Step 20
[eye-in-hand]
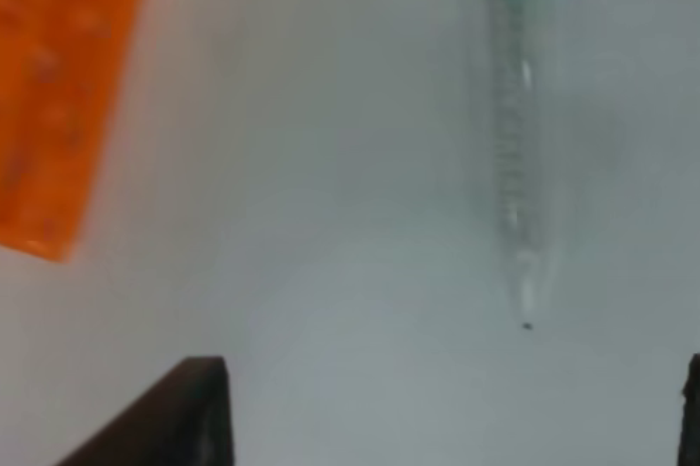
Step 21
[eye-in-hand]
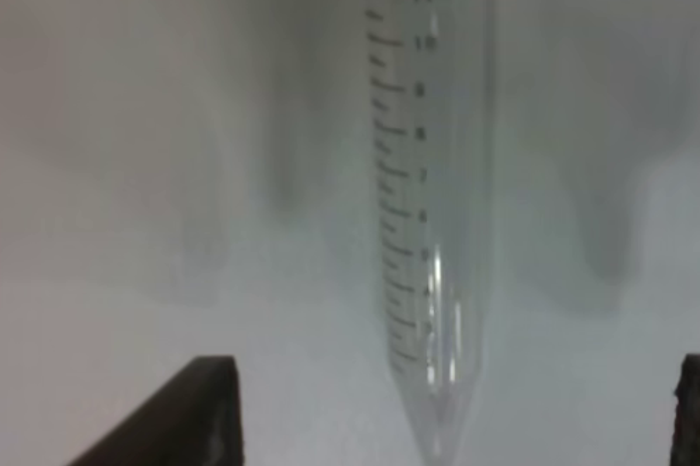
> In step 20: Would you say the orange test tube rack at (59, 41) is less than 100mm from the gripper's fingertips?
no
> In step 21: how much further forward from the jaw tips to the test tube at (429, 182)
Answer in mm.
Something like 40mm.
